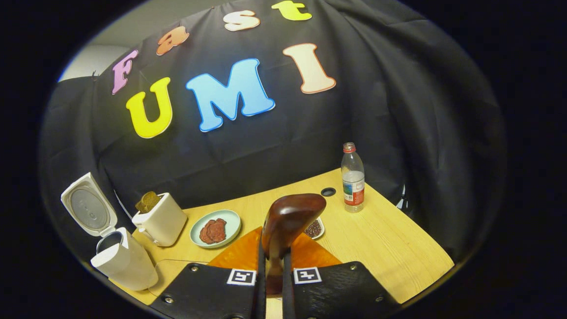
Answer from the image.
So is the divided dish at [315, 229] further from the camera than 20 centimeters, would you say?
[1] No
[2] Yes
Answer:
2
whats closer to the camera the wooden table at [389, 246] or the surface at [238, 61]
[1] the wooden table at [389, 246]
[2] the surface at [238, 61]
Answer:
1
How far away from the viewer does the dark wooden spoon at [291, 218] sit?
[1] 7.4 centimeters
[2] 4.0 centimeters
[3] 13.9 centimeters
Answer:
1
What is the distance between the camera and the surface at [206, 113]?
[1] 60.4 centimeters
[2] 97.4 centimeters
Answer:
1
Tell me the distance between the dark wooden spoon at [291, 218] and the cream toaster at [161, 222].
[1] 56.8 centimeters
[2] 90.8 centimeters
[3] 231.6 centimeters
[4] 145.0 centimeters
Answer:
1
